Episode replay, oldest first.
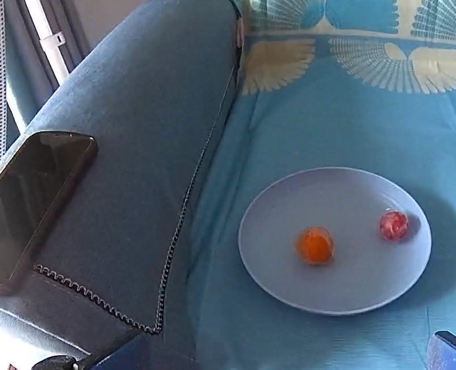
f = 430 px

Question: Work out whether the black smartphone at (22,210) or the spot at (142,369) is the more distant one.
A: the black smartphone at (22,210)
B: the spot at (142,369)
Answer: A

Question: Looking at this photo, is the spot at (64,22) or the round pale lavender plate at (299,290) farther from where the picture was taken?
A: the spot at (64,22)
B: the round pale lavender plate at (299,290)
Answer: A

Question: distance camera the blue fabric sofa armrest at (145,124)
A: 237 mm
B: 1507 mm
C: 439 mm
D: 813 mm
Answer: C

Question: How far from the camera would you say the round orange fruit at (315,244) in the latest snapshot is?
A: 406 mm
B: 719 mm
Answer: A

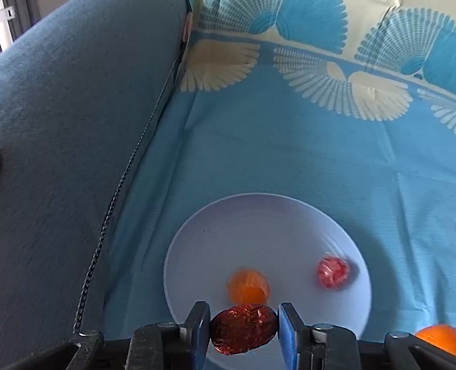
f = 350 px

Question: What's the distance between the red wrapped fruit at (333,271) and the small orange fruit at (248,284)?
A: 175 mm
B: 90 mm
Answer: B

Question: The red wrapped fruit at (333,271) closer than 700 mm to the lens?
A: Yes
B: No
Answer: A

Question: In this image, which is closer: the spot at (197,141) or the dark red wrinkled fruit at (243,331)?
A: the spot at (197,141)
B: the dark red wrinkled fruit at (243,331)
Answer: B

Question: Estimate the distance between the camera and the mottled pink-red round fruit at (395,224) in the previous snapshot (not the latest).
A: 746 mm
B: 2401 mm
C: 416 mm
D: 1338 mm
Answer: C

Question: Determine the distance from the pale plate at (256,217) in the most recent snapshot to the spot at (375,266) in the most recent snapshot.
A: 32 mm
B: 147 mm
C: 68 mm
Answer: B

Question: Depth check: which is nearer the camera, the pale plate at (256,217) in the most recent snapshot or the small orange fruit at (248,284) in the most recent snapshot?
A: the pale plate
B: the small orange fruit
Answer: B

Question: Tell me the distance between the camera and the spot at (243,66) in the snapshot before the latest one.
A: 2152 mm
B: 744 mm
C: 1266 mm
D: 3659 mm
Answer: B

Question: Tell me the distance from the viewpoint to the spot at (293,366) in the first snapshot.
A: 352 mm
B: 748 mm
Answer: A

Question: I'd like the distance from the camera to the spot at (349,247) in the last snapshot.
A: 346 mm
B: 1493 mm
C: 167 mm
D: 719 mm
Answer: A

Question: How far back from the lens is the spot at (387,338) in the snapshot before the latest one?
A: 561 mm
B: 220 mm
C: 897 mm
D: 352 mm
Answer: D

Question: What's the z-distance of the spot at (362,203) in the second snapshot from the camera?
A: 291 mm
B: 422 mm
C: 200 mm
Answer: B

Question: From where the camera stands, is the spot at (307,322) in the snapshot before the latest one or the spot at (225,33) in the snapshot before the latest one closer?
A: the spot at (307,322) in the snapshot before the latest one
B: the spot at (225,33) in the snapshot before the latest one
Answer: A

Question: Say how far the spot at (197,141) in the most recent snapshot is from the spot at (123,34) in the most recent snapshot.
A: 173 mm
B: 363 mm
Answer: A

